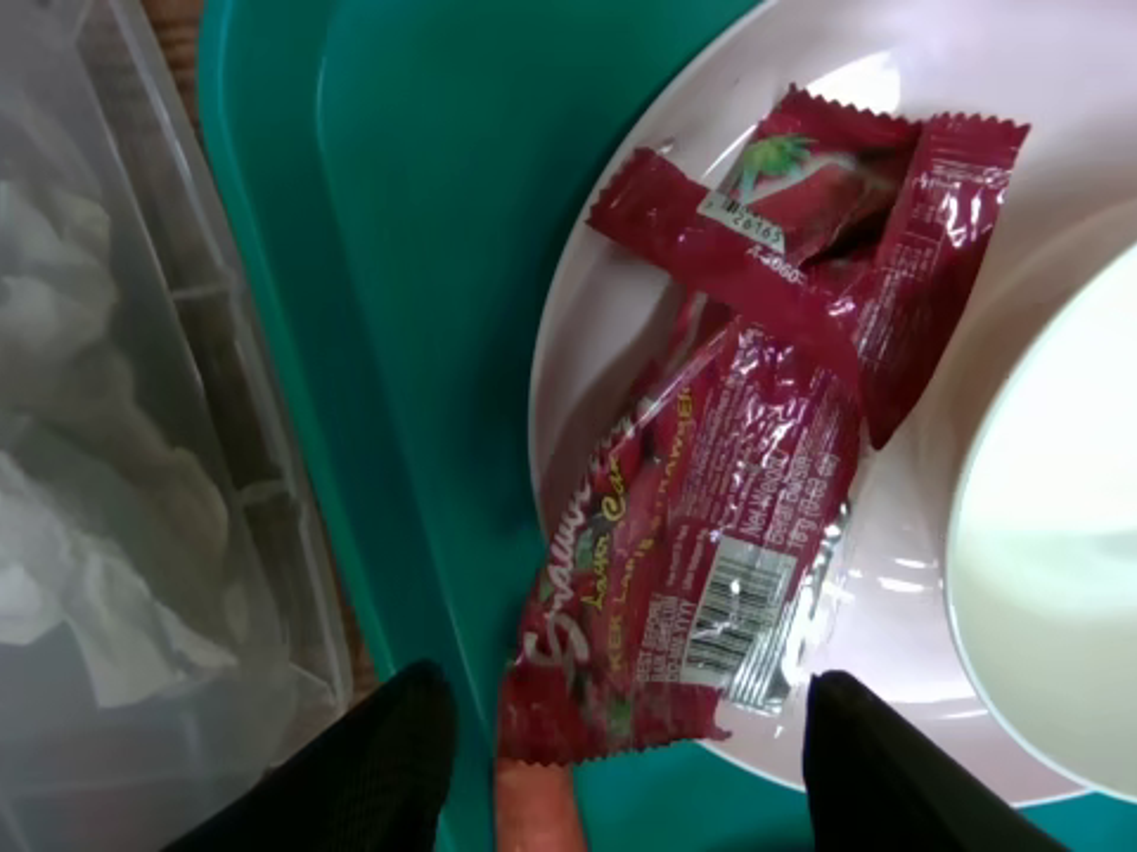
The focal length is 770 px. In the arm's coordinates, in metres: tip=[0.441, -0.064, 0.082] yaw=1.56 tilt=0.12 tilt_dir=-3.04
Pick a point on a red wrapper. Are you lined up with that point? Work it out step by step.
Red wrapper: pixel (721, 469)
Where the gripper would land: (631, 528)
Offset right in the picture ≈ 0.018 m
Offset up in the picture ≈ 0.006 m
Picture right, in the arm's axes = (cos(yaw), sin(yaw)) = (cos(1.56), sin(1.56)) = (0.011, 1.000)
Picture up, in the arm's axes = (-sin(yaw), cos(yaw)) = (-1.000, 0.011)
Move = offset right * picture right + offset up * picture up = 0.018 * (0.011, 1.000) + 0.006 * (-1.000, 0.011) = (-0.006, 0.018) m
Target = tip + move = (0.441, -0.064) + (-0.006, 0.018) = (0.435, -0.046) m
Length of the move = sqrt((-0.006)^2 + 0.018^2) = 0.019 m
Lined up (within 0.02 m)? 0.019 < 0.02, so yes
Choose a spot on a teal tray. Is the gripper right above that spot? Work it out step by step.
Teal tray: pixel (418, 119)
Where the gripper would land: (631, 528)
Offset right in the picture ≈ -0.043 m
Offset up in the picture ≈ 0.071 m
Picture right, in the arm's axes = (cos(yaw), sin(yaw)) = (cos(1.56), sin(1.56)) = (0.011, 1.000)
Picture up, in the arm's axes = (-sin(yaw), cos(yaw)) = (-1.000, 0.011)
Move = offset right * picture right + offset up * picture up = -0.043 * (0.011, 1.000) + 0.071 * (-1.000, 0.011) = (-0.071, -0.042) m
Target = tip + move = (0.441, -0.064) + (-0.071, -0.042) = (0.370, -0.106) m
Length of the move = sqrt((-0.071)^2 + (-0.042)^2) = 0.082 m
Lined up (within 0.02 m)? 0.082 >= 0.02, so no
